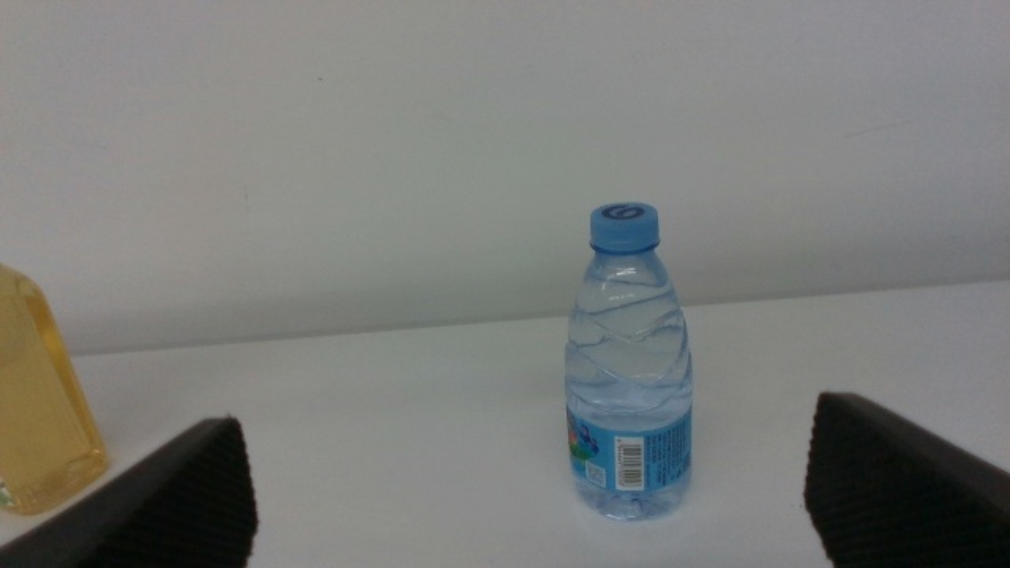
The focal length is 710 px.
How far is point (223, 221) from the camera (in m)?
0.63
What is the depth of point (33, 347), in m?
0.42
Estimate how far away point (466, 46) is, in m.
0.56
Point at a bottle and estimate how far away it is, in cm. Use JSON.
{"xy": [628, 381], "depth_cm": 33.2}
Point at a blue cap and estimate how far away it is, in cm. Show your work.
Pixel: (622, 221)
Endpoints: (591, 227), (657, 227)
Span in pixels = 657 - 591 = 66 px
Real span ≈ 2.9 cm
Distance = focal length × real span / span in pixels = 710 × 2.9 / 66 = 31.2 cm
